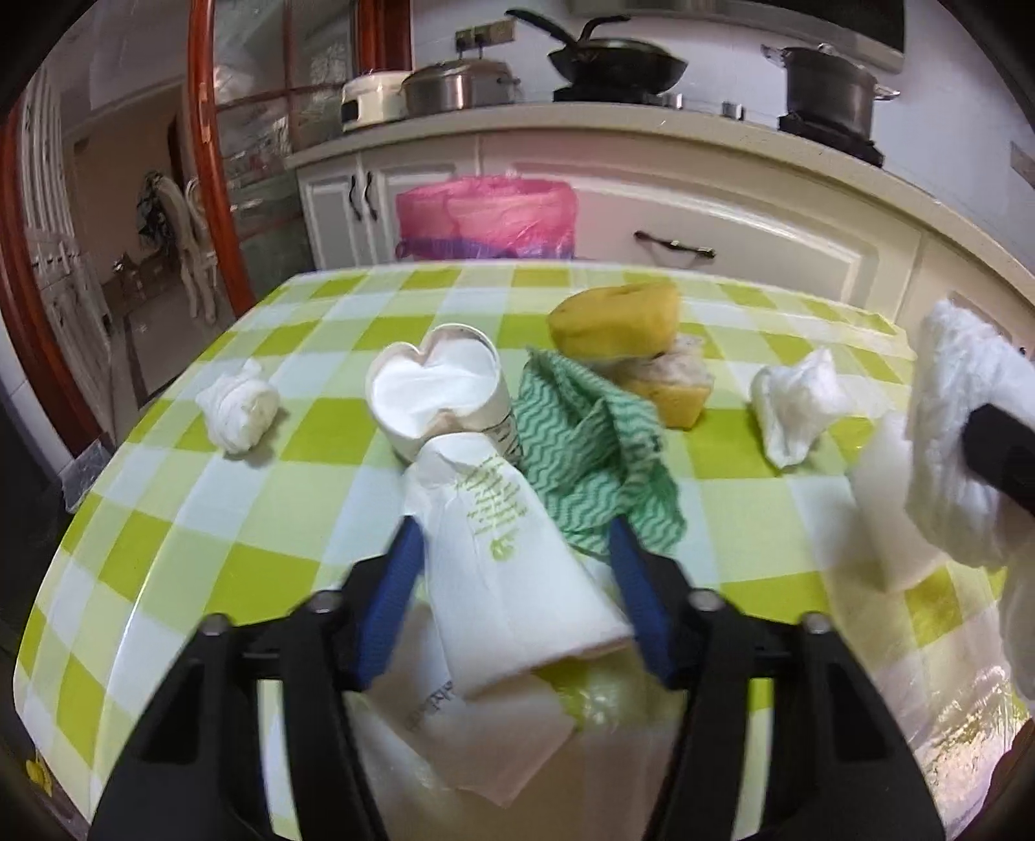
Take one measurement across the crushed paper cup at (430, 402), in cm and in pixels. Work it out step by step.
Real size ≈ 5.3 cm
Opposite edges: (371, 414), (507, 388)
Size in pixels = √((507 − 371)² + (414 − 388)²) = 138 px
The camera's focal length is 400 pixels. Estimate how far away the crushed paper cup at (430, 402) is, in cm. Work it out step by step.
Depth = focal length × real size ÷ size in pixels = 400 × 5.3 ÷ 138 = 15.4 cm
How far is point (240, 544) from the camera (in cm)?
15.8
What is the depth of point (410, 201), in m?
0.431
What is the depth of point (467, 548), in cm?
10.7
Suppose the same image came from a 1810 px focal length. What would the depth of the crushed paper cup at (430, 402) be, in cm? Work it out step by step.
Depth = focal length × real size ÷ size in pixels = 1810 × 5.3 ÷ 138 = 69.5 cm
